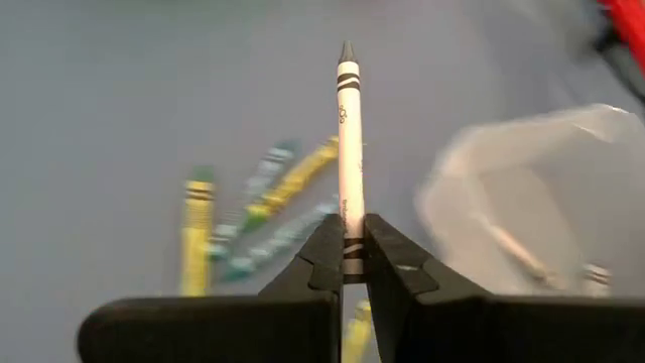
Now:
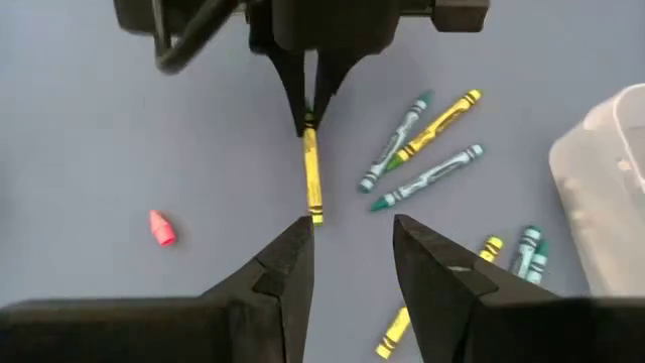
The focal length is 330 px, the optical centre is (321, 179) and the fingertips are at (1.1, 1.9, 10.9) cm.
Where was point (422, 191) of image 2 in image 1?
[285, 252]
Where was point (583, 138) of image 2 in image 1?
[449, 185]
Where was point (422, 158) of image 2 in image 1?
[287, 215]
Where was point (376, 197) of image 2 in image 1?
[232, 264]
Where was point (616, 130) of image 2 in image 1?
[466, 177]
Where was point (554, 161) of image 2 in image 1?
[429, 208]
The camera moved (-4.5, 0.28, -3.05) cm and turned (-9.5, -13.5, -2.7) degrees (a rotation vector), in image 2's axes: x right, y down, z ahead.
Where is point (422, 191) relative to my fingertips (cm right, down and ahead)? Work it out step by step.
Match in image 1: (285, 252)
Lens distortion: small
Without the rotation = (285, 252) rotated by (9.5, 13.5, 2.7) degrees = (361, 196)
Parallax in x = 361 − 422 = -61 px
Pixels from centre = 361 − 321 = 40 px
Depth = (focal length × move right − pixels from centre × move ahead) / parallax = (330 × (-4.5) − 40 × (-3.05)) / (-61) = (-1485 − (-122)) / (-61) = -1363 / (-61) = 22.3 cm
Right of the camera = (x − centre x) × depth / focal length = (422 − 321) × 22.3 / 330 = 6.8 cm
Down from the camera = (y − centre y) × depth / focal length = (191 − 179) × 22.3 / 330 = 0.8 cm
From the fingertips = (right, down, depth) − fingertips = (6.8, 0.8, 22.3) − (1.1, 1.9, 10.9) = (5.7, -1.1, 11.4) cm
Would the fingertips close on that exact spot? no
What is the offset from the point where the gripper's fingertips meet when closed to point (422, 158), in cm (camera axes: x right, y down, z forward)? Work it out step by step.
Match in image 1: (287, 215)
Lens distortion: small
Without the rotation = (287, 215) rotated by (9.5, 13.5, 2.7) degrees = (365, 160)
Parallax in x = 365 − 422 = -57 px
Pixels from centre = 365 − 321 = 44 px
Depth = (focal length × move right − pixels from centre × move ahead) / parallax = (330 × (-4.5) − 44 × (-3.05)) / (-57) = (-1485 − (-134.2)) / (-57) = -1350.8 / (-57) = 23.7 cm
Right of the camera = (x − centre x) × depth / focal length = (422 − 321) × 23.7 / 330 = 7.3 cm
Down from the camera = (y − centre y) × depth / focal length = (158 − 179) × 23.7 / 330 = -1.5 cm
From the fingertips = (right, down, depth) − fingertips = (7.3, -1.5, 23.7) − (1.1, 1.9, 10.9) = (6.2, -3.4, 12.8) cm
Would the fingertips close on that exact spot? no
